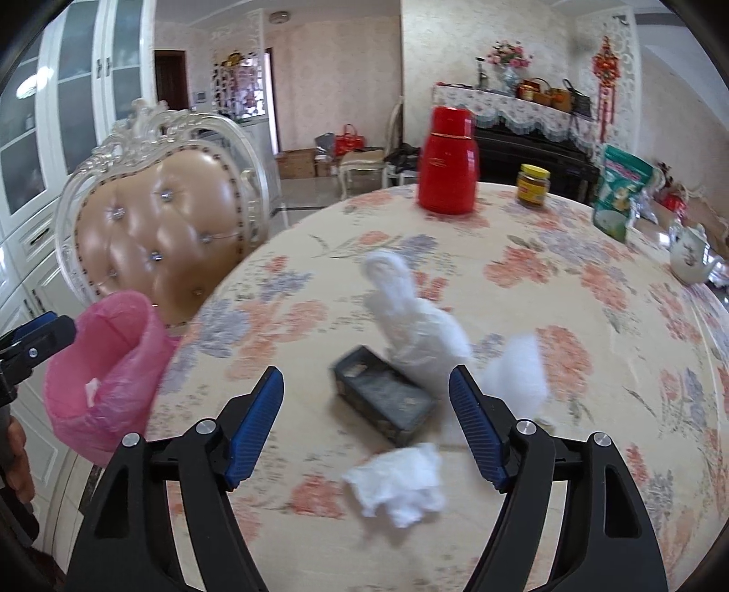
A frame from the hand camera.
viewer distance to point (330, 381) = 26.0 centimetres
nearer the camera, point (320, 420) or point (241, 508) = Point (241, 508)
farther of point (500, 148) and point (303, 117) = Point (303, 117)
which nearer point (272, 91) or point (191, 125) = Point (191, 125)
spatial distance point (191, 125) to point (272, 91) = 388.0 centimetres
